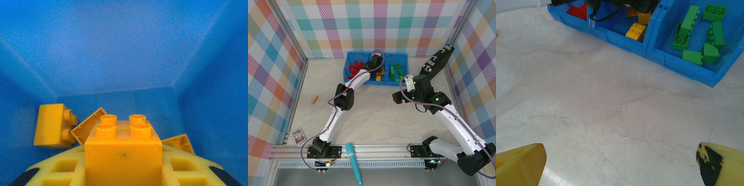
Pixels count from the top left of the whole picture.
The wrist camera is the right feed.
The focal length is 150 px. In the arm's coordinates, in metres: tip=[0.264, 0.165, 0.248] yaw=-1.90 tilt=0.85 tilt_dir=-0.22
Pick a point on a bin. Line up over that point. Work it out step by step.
Bin: pixel (623, 41)
Where the gripper would land: (634, 154)
Gap right in the picture ≈ -0.011 m
Gap up in the picture ≈ 0.237 m
Picture right, in the arm's axes = (cos(yaw), sin(yaw)) = (cos(-1.90), sin(-1.90)) = (-0.323, -0.946)
Picture up, in the arm's axes = (-sin(yaw), cos(yaw)) = (0.946, -0.323)
Move = gap right × picture right + gap up × picture up = -0.011 × (-0.323, -0.946) + 0.237 × (0.946, -0.323) = (0.228, -0.066) m
New position = tip + move = (0.264, 0.165) + (0.228, -0.066) = (0.492, 0.099) m
Distance to move = √(0.228² + (-0.066)²) = 0.237 m
Lined up before moving (within 0.02 m)? 0.237 ≥ 0.02, so no
